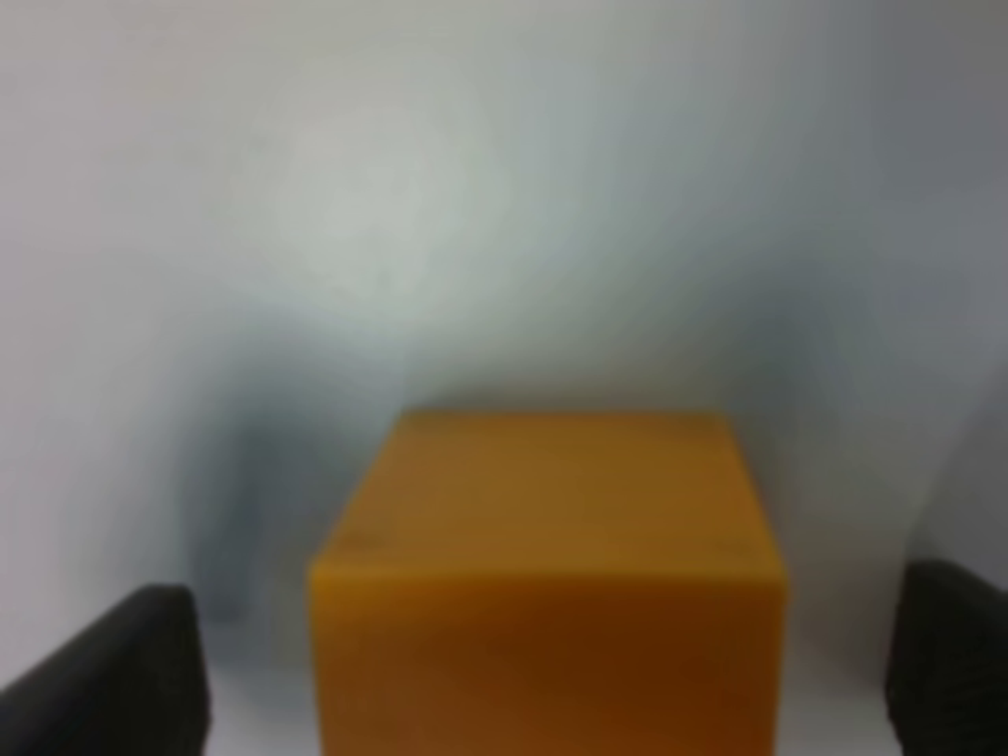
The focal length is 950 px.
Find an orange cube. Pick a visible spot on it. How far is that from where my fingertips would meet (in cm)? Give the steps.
Where the fingertips would meet: at (537, 627), depth ≈ 12.0 cm
Orange cube: at (552, 553), depth ≈ 8.5 cm
Forward = object depth - fingertip depth = 8.5 - 12.0 = -3.5 cm
Right of the fingertips ≈ 0.0 cm
Down from the fingertips ≈ -1.5 cm
Distance = sqrt(forward^2 + right^2 + down^2) = sqrt((-3.5)^2 + 0.0^2 + (-1.5)^2) = 3.8 cm
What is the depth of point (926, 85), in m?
0.103
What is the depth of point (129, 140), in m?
0.114
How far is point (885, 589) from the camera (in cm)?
11.9
